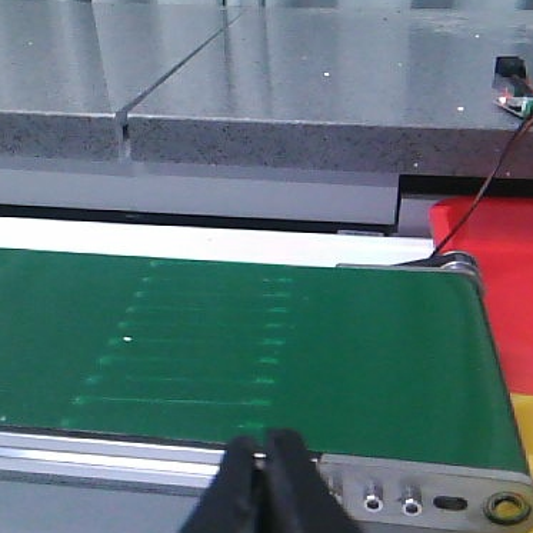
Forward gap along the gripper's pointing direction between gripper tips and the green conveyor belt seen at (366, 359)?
That'd be 18.5 cm.

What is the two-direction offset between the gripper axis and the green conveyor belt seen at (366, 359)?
It's 4.4 cm right and 6.5 cm down.

